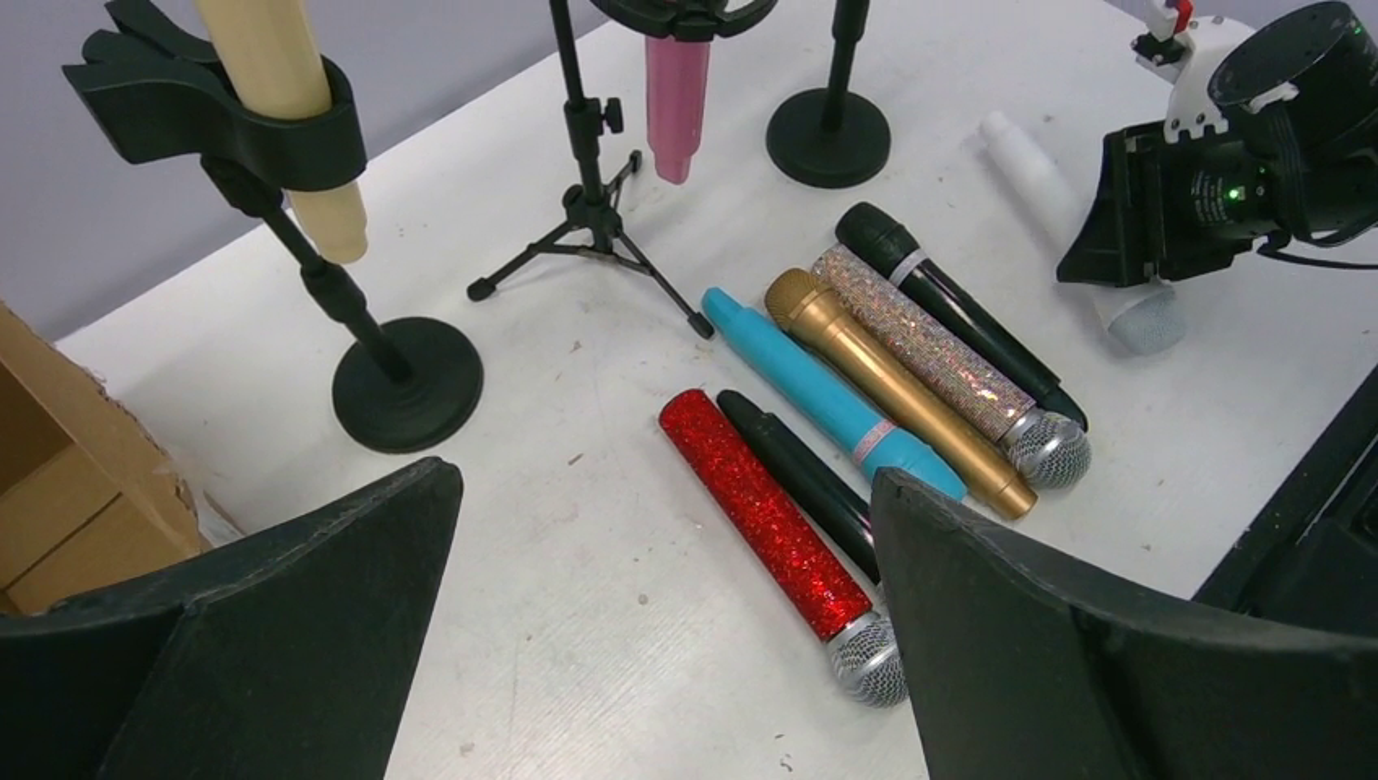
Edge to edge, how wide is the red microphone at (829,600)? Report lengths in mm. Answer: 36 millimeters.
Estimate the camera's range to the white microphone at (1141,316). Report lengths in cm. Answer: 49.7 centimeters.
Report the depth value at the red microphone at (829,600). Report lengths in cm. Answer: 41.9 centimeters.
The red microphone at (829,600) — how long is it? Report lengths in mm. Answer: 230 millimeters.
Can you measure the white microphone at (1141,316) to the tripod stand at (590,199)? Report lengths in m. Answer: 0.403 meters.
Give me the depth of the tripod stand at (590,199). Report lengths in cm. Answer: 50.5 centimeters.
